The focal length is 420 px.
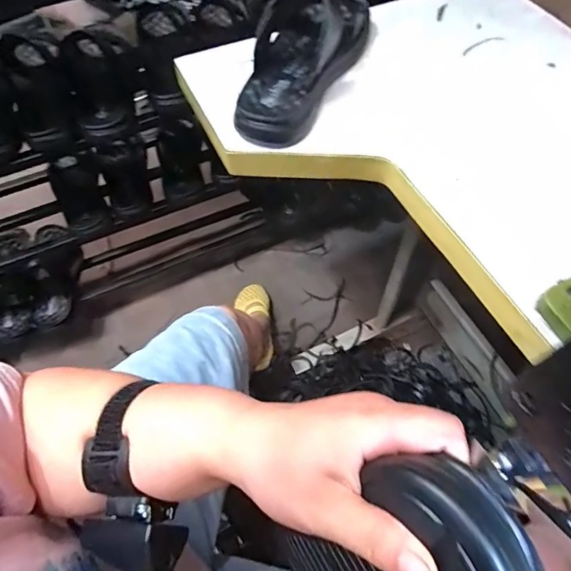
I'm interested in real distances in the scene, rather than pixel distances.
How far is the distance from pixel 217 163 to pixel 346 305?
0.499 m

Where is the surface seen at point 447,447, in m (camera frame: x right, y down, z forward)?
(0.074, 0.074, 0.192)

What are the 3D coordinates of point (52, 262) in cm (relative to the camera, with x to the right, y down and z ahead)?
(-58.9, -6.0, 109.6)

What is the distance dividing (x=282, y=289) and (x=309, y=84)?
77.8cm

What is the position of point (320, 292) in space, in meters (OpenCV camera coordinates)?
(0.101, 0.018, 1.201)

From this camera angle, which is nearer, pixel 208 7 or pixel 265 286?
pixel 208 7

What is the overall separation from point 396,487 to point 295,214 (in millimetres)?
1011

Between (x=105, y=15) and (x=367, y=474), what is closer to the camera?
(x=367, y=474)

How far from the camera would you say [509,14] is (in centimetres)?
60.0

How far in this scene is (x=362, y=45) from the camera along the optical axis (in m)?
0.553

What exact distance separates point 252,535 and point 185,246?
795 millimetres

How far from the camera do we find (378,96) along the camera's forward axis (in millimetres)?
560

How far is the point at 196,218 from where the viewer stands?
1181mm

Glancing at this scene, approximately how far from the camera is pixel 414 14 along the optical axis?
2.007 feet

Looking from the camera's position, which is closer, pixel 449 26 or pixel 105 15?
pixel 449 26

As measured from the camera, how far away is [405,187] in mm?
470

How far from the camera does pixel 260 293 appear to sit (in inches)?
45.95

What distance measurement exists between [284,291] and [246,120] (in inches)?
30.59

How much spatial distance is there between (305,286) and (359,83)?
0.721 meters

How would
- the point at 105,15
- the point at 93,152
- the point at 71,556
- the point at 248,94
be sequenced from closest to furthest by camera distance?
1. the point at 71,556
2. the point at 248,94
3. the point at 93,152
4. the point at 105,15

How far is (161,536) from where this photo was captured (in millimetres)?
276

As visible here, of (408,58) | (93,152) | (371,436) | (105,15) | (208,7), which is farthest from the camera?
(105,15)

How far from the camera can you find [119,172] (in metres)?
0.971
